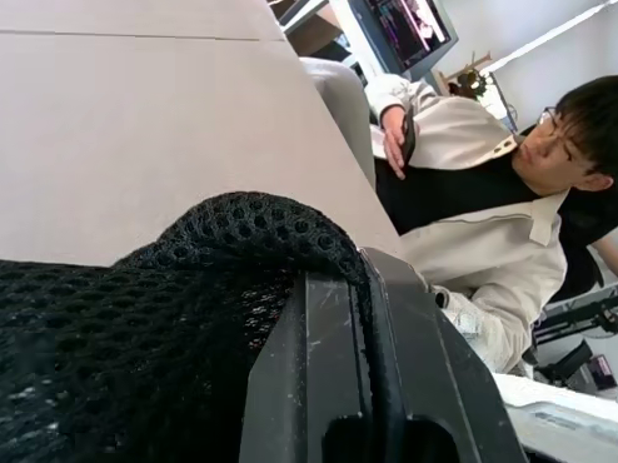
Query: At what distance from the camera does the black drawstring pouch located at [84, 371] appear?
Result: It's 2.7in away.
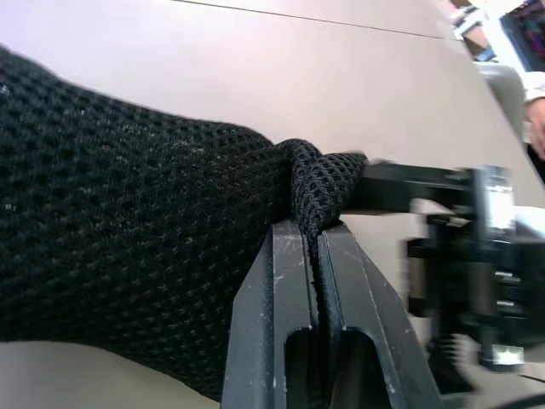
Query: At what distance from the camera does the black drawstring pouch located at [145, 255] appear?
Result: It's 3.0in away.
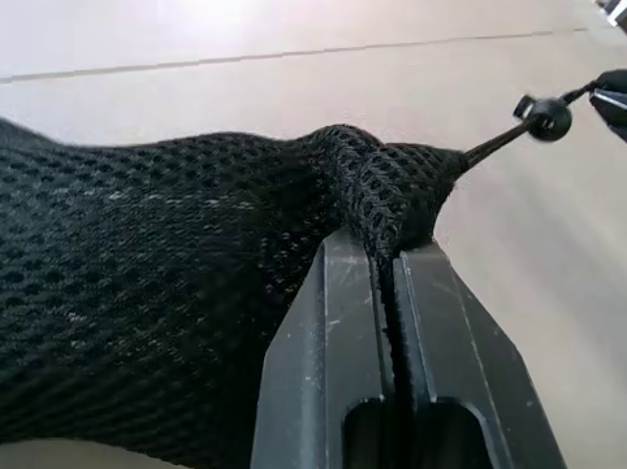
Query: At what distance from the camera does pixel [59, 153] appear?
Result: It's 4.5in away.
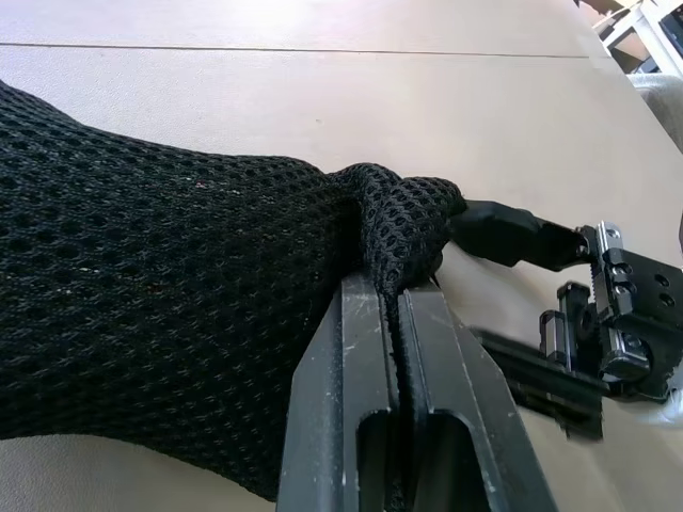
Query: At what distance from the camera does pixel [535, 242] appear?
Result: It's 7.2in away.
